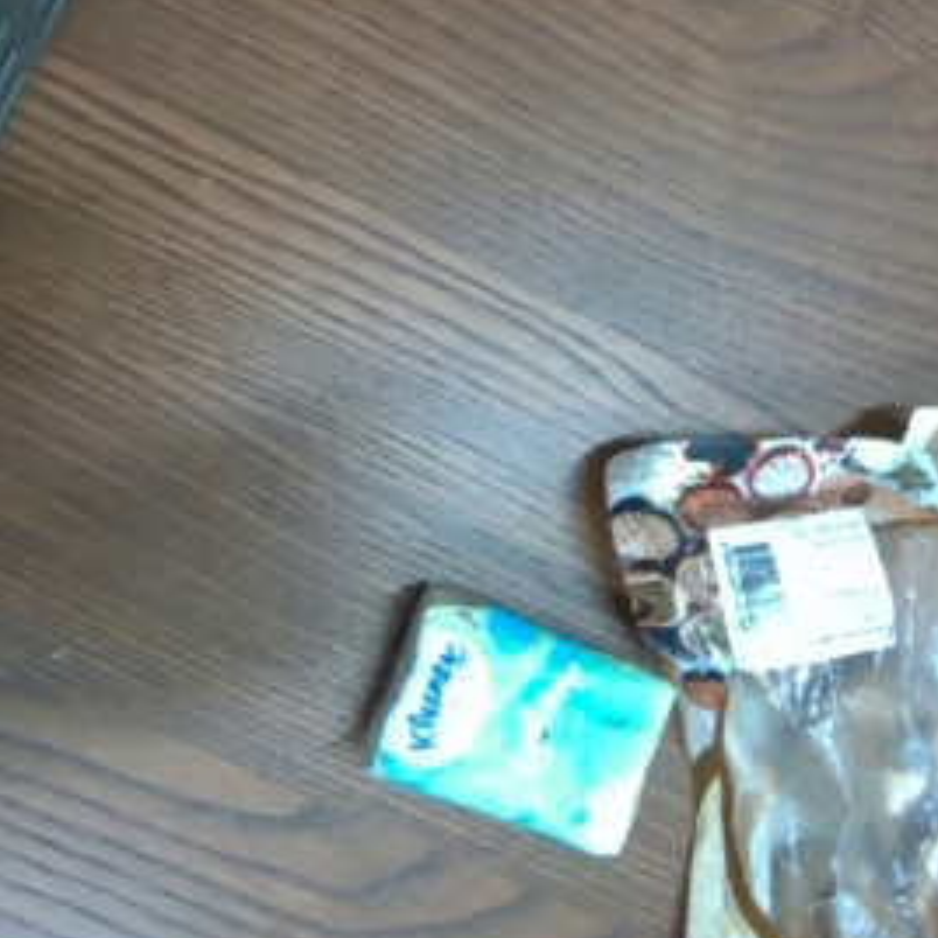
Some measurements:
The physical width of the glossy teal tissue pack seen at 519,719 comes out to 2 in.
